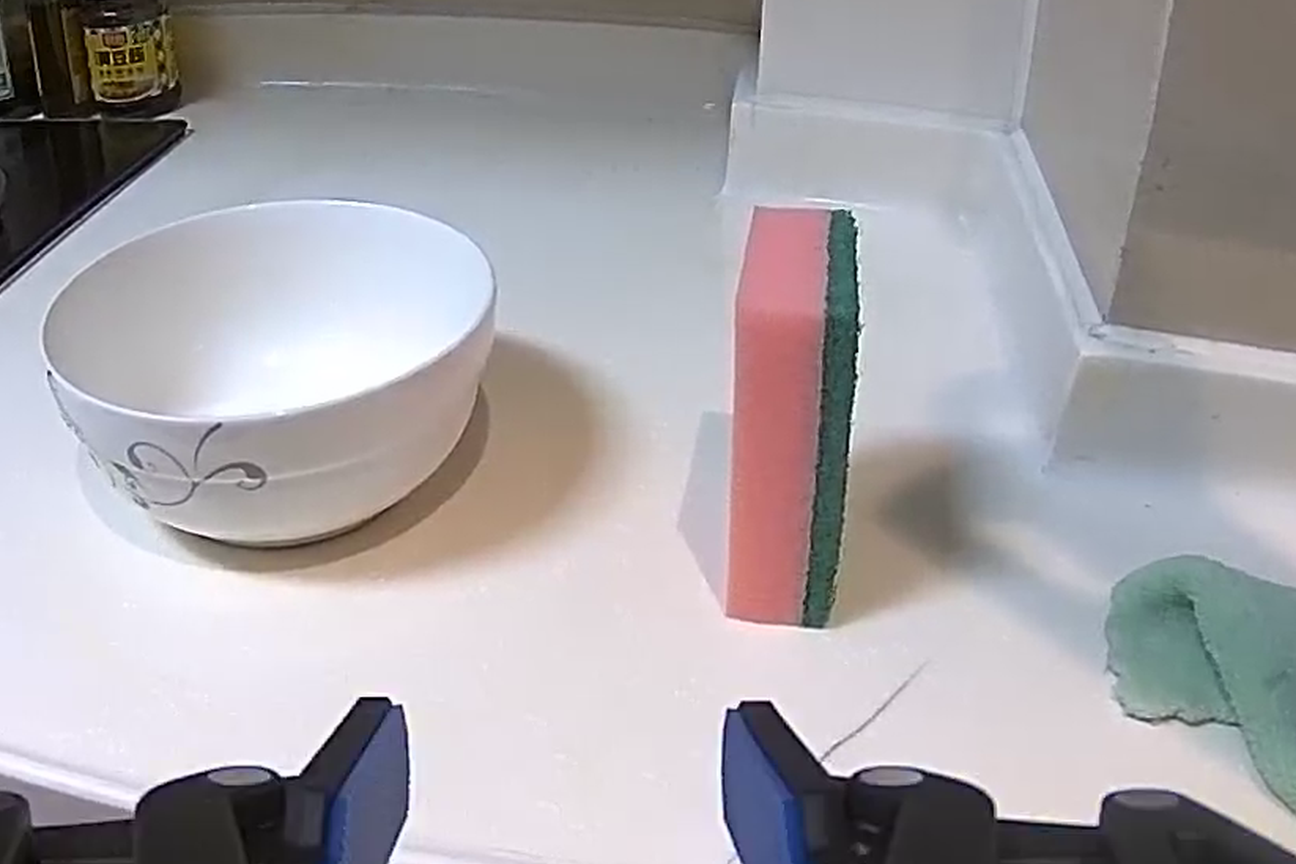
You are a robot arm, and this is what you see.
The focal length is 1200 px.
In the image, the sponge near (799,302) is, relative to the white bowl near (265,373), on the right.
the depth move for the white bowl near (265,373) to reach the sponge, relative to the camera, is closer
